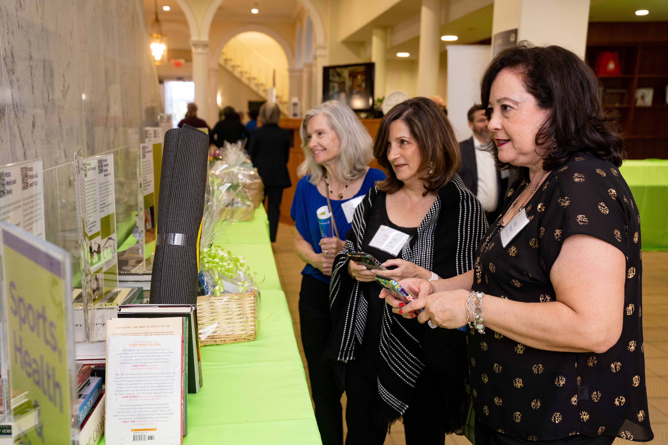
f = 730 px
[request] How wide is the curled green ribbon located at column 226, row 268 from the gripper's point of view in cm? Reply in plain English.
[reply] Roughly 15 cm.
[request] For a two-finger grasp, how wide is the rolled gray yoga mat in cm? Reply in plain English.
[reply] Approximately 13 cm.
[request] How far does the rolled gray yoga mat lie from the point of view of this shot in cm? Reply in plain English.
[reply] Looks like 227 cm.
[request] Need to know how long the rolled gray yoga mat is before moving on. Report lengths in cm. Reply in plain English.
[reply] Around 56 cm, longest side.
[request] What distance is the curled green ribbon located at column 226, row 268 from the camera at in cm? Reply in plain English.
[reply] About 249 cm.
